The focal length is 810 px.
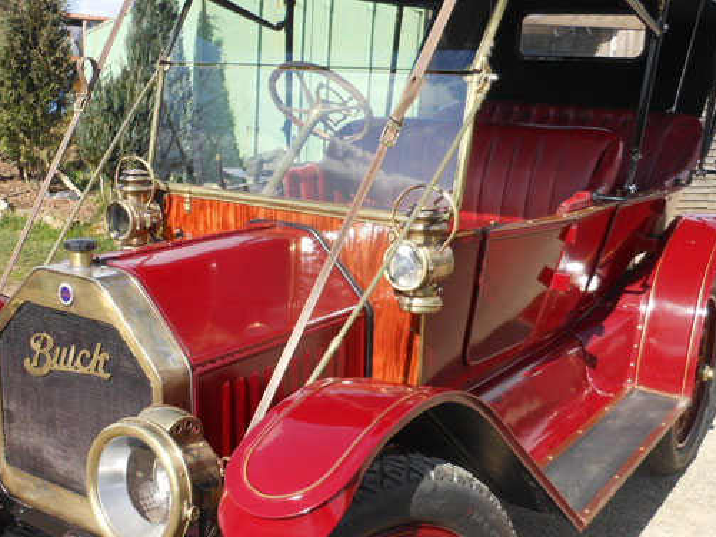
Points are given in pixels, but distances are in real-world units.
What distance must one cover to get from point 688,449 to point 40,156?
8281 millimetres

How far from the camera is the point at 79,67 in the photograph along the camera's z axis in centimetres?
267

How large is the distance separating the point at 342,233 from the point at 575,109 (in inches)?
110

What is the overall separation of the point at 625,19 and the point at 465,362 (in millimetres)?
2256

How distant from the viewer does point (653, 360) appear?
3.61 m

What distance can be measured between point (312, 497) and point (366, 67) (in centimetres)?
162

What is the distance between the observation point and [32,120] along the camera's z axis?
9.46 m

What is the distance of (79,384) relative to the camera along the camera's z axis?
1.98 m

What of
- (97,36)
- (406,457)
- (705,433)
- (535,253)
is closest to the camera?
(406,457)

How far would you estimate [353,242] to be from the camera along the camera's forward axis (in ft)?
7.70

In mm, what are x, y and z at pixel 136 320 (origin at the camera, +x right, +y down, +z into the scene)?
(-527, 124, 1875)

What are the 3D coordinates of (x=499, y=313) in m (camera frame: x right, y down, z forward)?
(0.49, 0.16, 2.87)

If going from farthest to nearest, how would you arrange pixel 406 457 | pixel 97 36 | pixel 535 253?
pixel 97 36
pixel 535 253
pixel 406 457

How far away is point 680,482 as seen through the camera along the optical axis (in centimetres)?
384

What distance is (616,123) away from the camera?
421cm

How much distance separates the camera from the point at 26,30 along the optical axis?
30.4ft

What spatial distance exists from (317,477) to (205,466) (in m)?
0.26

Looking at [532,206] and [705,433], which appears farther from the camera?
[705,433]

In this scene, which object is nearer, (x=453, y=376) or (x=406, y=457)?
(x=406, y=457)

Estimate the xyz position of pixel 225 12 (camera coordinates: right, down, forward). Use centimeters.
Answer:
(-49, -93, 296)

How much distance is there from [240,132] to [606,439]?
1.76 meters

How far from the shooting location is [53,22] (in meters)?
9.41

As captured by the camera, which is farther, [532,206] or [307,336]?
[532,206]
